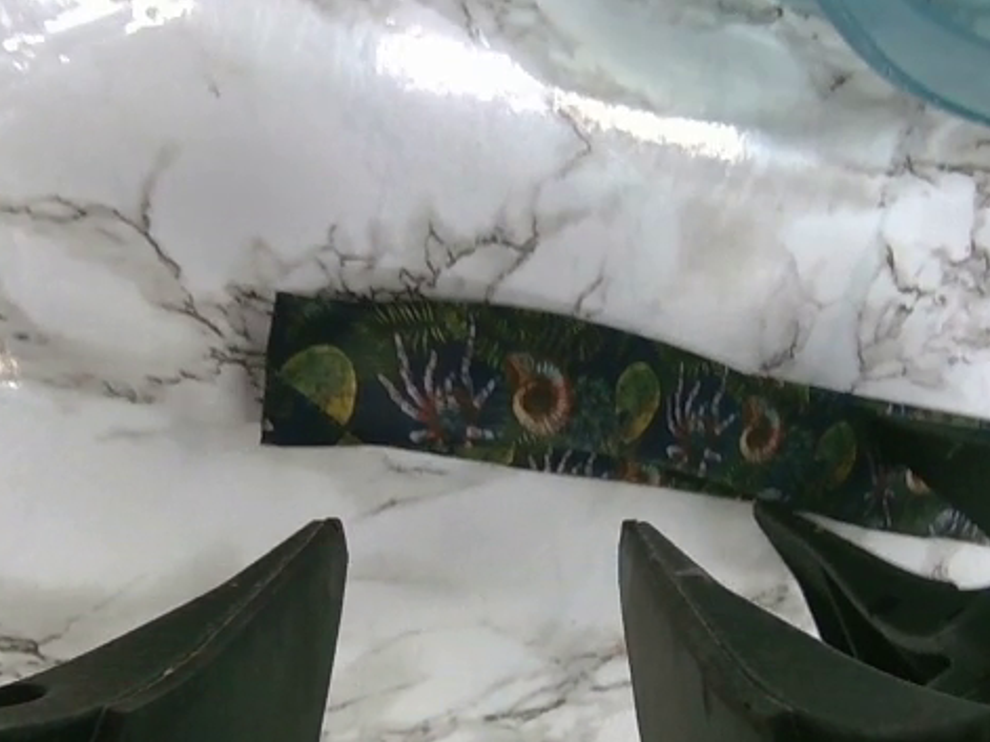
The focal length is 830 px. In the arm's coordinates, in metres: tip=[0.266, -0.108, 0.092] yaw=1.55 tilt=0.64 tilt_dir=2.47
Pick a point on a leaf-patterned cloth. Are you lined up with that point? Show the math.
Leaf-patterned cloth: pixel (499, 385)
Where the gripper would land if lowered straight down: (368, 413)
Offset right in the image ~ 0.036 m
Offset up in the image ~ 0.003 m
Image right, in the arm's axes = (cos(yaw), sin(yaw)) = (cos(1.55), sin(1.55)) = (0.021, 1.000)
Image up, in the arm's axes = (-sin(yaw), cos(yaw)) = (-1.000, 0.021)
Move = offset right * image right + offset up * image up = 0.036 * (0.021, 1.000) + 0.003 * (-1.000, 0.021) = (-0.002, 0.036) m
Target = tip + move = (0.266, -0.108) + (-0.002, 0.036) = (0.264, -0.072) m
Length of the move = sqrt((-0.002)**2 + 0.036**2) = 0.036 m
Lined up (within 0.02 m)? 0.036 >= 0.02, so no
